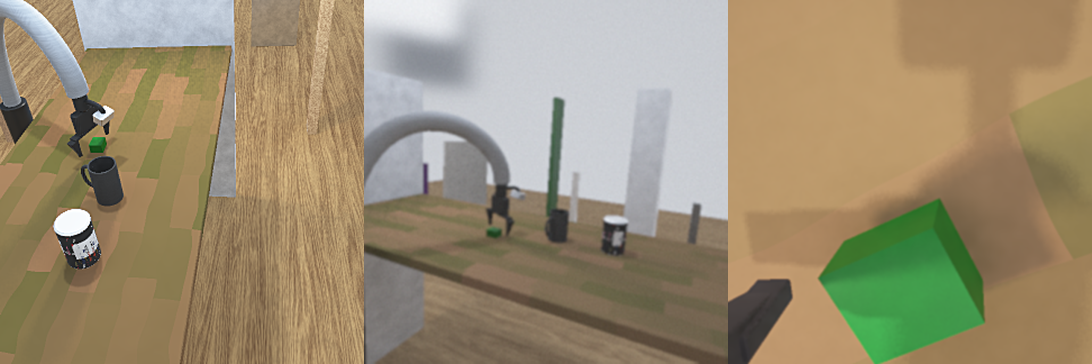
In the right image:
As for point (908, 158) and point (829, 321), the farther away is point (829, 321).
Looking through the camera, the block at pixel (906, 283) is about 12 cm away.
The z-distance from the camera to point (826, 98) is 13 cm.
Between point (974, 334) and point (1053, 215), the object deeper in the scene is point (974, 334).
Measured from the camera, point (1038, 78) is 12 cm away.
